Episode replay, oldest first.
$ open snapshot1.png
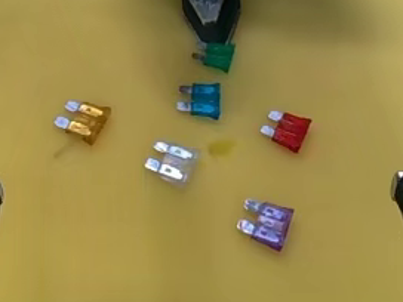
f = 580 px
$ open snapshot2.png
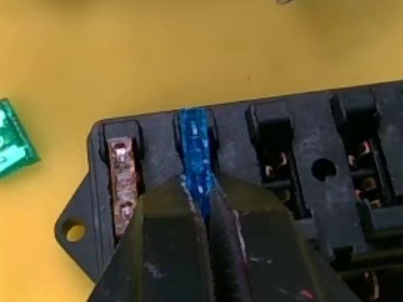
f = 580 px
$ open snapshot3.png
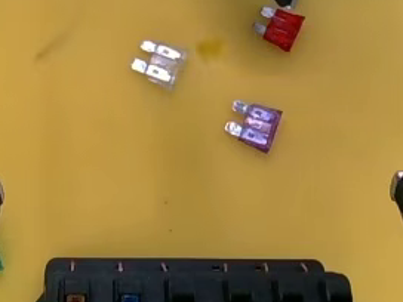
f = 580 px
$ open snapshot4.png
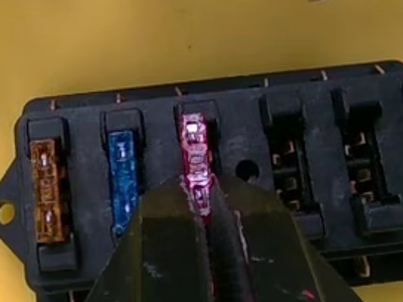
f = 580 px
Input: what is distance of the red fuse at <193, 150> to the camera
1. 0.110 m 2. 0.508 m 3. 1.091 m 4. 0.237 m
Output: 1.
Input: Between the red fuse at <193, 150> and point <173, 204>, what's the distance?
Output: 0.020 m
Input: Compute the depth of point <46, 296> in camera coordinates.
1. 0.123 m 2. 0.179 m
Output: 1.
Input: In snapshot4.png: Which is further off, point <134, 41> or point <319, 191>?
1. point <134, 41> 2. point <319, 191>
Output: 1.
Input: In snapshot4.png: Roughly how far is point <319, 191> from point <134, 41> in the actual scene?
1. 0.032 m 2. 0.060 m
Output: 2.
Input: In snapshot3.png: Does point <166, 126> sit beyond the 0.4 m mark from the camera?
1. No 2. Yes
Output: 1.
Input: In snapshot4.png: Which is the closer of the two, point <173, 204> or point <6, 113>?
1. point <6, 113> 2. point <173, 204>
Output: 2.
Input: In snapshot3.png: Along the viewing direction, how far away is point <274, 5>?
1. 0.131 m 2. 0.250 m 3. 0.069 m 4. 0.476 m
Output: 2.
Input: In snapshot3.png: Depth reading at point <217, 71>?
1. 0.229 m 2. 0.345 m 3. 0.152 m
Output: 1.
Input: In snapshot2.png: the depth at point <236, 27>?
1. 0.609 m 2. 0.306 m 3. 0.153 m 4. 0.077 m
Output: 3.
